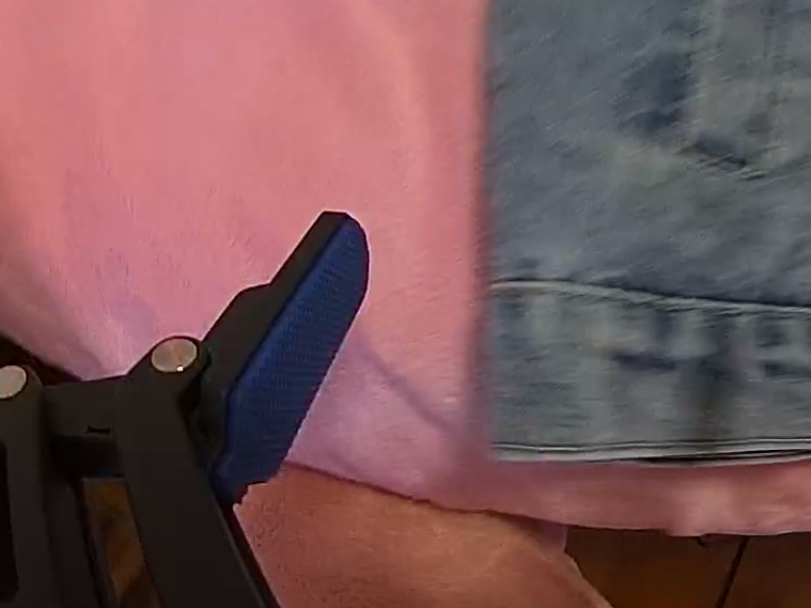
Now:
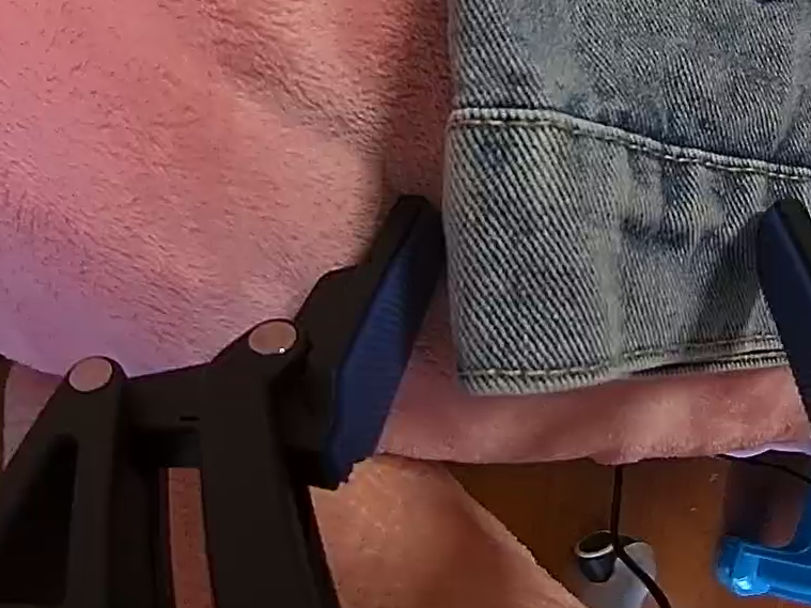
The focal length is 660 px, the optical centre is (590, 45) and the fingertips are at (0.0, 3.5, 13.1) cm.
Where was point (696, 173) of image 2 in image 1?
[690, 316]
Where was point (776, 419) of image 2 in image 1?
out of view
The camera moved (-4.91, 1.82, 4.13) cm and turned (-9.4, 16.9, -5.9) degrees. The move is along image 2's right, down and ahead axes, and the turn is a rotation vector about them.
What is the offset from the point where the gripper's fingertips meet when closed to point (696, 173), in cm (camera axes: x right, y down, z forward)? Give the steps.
Same point in image 1: (690, 316)
Lens distortion: noticeable, but triangulation still works here
Without the rotation = (690, 316) rotated by (9.4, -16.9, 5.9) degrees = (472, 195)
Disparity in x = 472 - 696 = -224 px
Pixels from centre = 472 - 590 = -118 px
Depth = (focal length * move right - pixels from centre * move ahead) / disparity = (660 * (-4.91) - (-118) * 4.13) / (-224) = (-3240.6 - (-487.34)) / (-224) = -2753.26 / (-224) = 12.3 cm
Right of the camera = (x - centre x) * depth / focal length = (696 - 590) * 12.3 / 660 = 2.0 cm
Down from the camera = (y - centre y) * depth / focal length = (173 - 45) * 12.3 / 660 = 2.4 cm
Offset = (right, down, depth) - fingertips = (2.0, 2.4, 12.3) - (0.0, 3.5, 13.1) = (2.0, -1.1, -0.8) cm
Is that point where the fingertips would close? maybe
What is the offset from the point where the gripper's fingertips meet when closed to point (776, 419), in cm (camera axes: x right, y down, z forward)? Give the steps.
Same point in image 1: out of view, so can't triangulate
Depth by eye ~ 15.6 cm
Right of the camera ~ 5.1 cm
Down from the camera ~ 10.3 cm
Offset = (right, down, depth) - fingertips = (5.1, 10.3, 15.6) - (0.0, 3.5, 13.1) = (5.1, 6.8, 2.5) cm
Is that point where the fingertips would close? no
